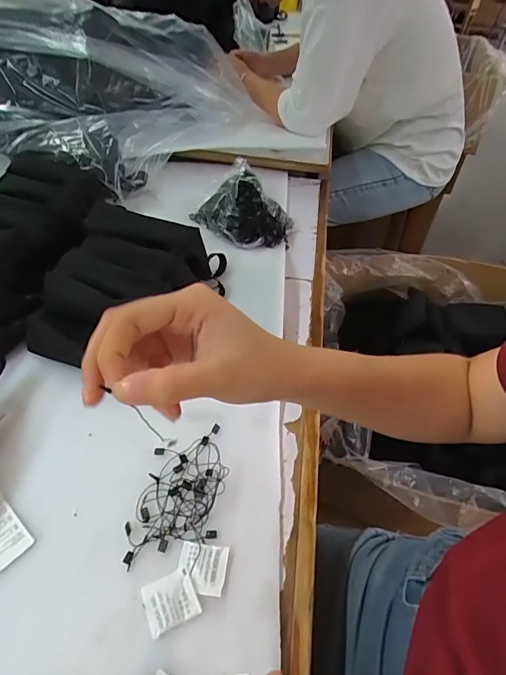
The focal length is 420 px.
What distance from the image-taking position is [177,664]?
0.322 metres

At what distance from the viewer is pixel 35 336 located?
1.706 ft

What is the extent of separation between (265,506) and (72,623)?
0.189 meters

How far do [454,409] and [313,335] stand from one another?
0.251 m

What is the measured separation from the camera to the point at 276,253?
2.213 ft

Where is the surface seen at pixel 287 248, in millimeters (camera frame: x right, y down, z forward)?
(60, -153, 713)

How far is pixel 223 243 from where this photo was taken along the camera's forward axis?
2.260 feet

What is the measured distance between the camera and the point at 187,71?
2.658 ft

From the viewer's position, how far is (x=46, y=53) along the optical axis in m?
0.754

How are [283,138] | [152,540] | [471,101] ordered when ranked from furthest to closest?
[471,101] > [283,138] > [152,540]

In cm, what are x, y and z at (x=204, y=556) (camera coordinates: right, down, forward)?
(-4.3, 19.7, 37.5)

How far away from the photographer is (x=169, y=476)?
1.392 ft

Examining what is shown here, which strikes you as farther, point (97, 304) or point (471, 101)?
point (471, 101)

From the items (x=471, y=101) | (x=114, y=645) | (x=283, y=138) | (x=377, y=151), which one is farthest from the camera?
(x=471, y=101)

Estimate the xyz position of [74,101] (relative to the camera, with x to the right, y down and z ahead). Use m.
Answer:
(-0.331, -0.438, 0.771)

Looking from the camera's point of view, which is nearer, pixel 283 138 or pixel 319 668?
pixel 319 668

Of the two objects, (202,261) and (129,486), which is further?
(202,261)

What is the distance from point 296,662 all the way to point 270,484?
5.76 inches

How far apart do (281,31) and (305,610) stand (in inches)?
62.43

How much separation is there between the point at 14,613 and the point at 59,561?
47 mm

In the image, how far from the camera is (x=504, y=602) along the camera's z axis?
0.260 m

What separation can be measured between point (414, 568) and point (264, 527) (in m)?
0.137

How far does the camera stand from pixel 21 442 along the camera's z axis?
1.467 feet
